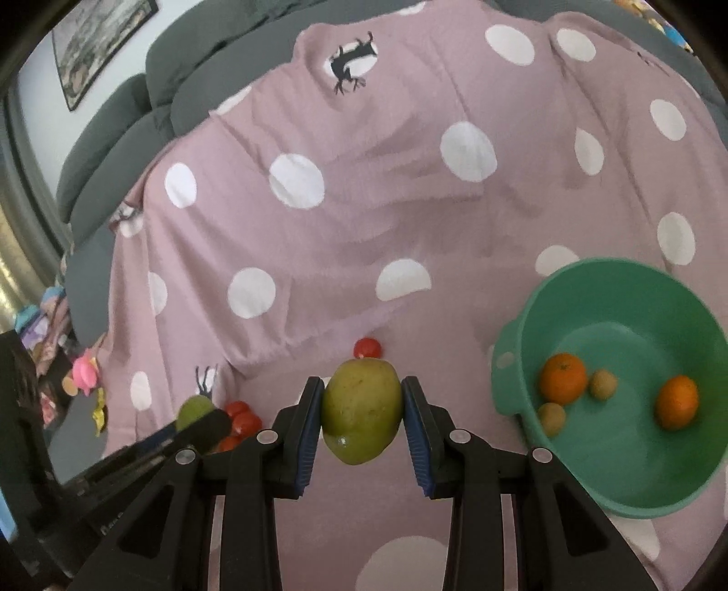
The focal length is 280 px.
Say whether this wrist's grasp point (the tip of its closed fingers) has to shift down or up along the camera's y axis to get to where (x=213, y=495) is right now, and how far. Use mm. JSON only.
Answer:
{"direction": "down", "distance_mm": 18}

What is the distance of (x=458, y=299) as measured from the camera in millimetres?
265

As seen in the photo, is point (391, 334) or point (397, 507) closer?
point (397, 507)

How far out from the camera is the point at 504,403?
0.447 feet

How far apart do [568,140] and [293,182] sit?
357 millimetres

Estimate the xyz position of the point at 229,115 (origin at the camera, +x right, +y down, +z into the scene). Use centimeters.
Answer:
(-17.5, -25.9, 27.4)

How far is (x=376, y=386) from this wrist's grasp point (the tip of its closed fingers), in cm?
2.6

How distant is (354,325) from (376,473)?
15.7 cm

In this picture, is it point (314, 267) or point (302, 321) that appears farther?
point (314, 267)

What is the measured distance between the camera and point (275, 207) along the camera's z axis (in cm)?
31.3

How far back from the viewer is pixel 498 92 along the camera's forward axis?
21.5 centimetres

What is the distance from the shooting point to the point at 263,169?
29.0 cm

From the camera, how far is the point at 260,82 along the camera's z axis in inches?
10.52

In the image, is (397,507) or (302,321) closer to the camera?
(397,507)

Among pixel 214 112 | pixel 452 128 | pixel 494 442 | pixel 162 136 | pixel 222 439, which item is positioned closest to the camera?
pixel 222 439

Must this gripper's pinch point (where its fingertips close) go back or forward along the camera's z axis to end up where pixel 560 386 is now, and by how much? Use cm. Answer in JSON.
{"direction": "forward", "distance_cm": 3.4}

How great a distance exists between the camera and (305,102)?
25.4 centimetres

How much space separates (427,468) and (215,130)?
415 millimetres

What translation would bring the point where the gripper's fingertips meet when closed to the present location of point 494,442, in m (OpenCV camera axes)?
(0.088, 0.052, 0.031)

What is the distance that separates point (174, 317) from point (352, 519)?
356mm

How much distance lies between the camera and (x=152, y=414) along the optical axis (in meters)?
0.346

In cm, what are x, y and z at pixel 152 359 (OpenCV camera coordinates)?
(-34.1, 7.7, 35.8)

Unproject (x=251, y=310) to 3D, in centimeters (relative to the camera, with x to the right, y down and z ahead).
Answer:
(-14.2, -0.1, 34.3)

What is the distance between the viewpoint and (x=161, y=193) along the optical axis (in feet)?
1.058

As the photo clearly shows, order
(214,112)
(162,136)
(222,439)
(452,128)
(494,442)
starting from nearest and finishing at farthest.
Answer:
1. (222,439)
2. (494,442)
3. (452,128)
4. (214,112)
5. (162,136)

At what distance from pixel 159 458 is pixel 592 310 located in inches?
12.55

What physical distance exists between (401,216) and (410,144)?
84 millimetres
